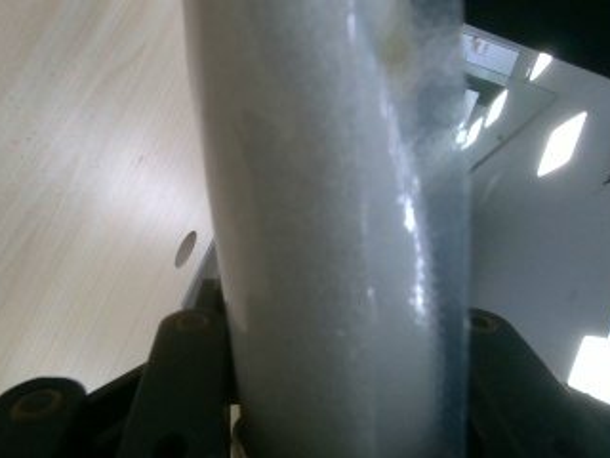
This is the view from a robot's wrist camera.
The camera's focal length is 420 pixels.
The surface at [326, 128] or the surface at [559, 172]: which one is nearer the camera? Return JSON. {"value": "surface at [326, 128]"}
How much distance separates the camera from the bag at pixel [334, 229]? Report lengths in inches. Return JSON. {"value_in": 2.4}
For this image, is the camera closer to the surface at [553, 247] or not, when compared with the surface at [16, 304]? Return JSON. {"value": false}
